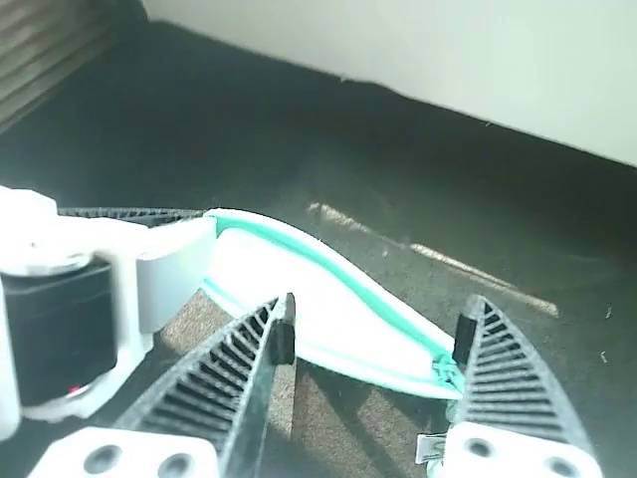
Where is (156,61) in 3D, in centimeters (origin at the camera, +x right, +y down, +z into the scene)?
(-24.1, -24.3, 61.5)

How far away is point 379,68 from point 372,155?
120mm

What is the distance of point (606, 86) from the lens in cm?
39.6

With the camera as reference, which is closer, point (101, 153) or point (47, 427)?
point (47, 427)

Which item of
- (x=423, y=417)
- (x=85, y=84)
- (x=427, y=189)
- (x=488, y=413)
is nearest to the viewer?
(x=488, y=413)

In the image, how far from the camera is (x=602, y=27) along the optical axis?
359mm

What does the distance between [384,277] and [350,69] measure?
28.4 cm

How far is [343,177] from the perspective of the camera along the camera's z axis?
46.5 centimetres

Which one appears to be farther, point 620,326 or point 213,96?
point 213,96

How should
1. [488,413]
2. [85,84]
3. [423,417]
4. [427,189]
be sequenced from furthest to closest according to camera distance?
[85,84]
[427,189]
[423,417]
[488,413]

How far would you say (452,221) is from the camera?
42.1cm

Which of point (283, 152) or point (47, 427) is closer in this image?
point (47, 427)

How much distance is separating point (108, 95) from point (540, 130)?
0.527 meters

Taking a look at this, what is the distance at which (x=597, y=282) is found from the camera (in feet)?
1.223

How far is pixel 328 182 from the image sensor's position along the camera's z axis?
0.465 metres

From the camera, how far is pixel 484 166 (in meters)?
0.449

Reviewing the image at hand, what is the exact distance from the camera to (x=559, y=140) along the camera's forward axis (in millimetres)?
453

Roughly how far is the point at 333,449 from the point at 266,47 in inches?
19.98

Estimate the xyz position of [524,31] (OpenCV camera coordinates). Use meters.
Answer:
(0.168, -0.184, 0.399)

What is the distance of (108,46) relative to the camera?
0.655 m

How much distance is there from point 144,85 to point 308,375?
1.471ft

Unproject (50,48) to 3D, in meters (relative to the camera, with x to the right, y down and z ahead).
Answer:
(-0.392, -0.264, 0.620)

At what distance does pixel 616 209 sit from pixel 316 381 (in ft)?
1.007
